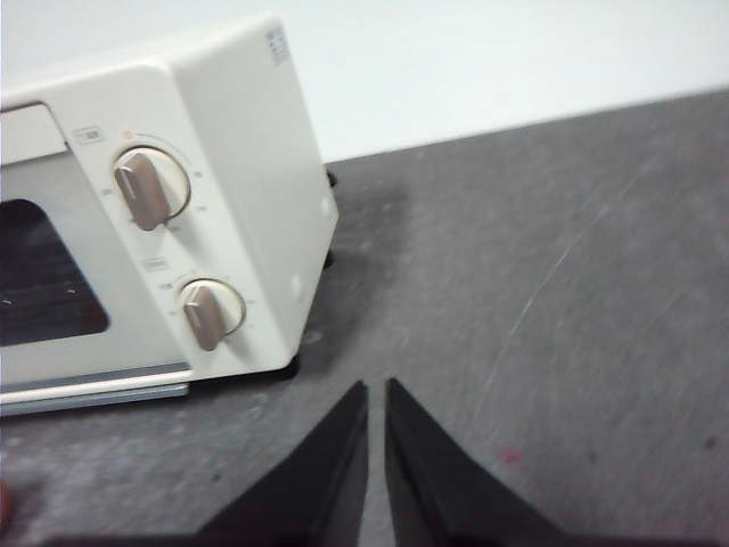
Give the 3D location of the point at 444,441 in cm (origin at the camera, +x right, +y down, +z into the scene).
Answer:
(1.2, 3.0, 9.0)

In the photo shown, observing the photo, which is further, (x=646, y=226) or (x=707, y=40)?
(x=707, y=40)

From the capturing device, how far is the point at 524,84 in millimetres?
674

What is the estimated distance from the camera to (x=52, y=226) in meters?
0.27

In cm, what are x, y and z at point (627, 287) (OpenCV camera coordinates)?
(17.2, 1.1, 35.1)

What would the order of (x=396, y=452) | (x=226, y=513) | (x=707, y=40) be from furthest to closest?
(x=707, y=40)
(x=396, y=452)
(x=226, y=513)

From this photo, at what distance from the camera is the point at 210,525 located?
0.07m

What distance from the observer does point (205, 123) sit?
242mm

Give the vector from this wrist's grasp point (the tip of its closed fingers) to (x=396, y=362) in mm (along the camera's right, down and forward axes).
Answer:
(14, 30, 211)

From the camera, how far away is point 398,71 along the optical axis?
0.67m

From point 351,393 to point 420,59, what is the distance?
2.070ft

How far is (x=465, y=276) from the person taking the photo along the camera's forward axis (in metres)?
0.40

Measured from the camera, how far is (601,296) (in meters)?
0.35

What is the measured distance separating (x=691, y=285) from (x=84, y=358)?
390mm

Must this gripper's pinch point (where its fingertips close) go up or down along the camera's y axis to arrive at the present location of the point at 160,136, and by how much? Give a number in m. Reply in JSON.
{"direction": "up", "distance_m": 0.092}

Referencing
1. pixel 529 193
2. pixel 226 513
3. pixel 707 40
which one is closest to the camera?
pixel 226 513

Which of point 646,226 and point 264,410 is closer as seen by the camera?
point 264,410

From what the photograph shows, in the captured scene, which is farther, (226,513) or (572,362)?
(572,362)

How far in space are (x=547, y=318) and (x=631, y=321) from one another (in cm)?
4.9

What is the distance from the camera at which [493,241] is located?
44.4 centimetres

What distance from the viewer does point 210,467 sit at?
293mm

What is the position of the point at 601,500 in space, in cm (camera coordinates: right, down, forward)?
(10.0, 10.1, 22.7)

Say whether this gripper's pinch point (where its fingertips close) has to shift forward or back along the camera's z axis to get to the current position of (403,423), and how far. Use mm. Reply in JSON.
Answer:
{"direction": "back", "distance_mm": 27}

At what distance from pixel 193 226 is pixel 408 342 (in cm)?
16.1

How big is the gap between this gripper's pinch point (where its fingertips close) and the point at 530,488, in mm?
153

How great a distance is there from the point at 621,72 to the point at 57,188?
0.66 meters

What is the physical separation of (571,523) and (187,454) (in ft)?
0.70
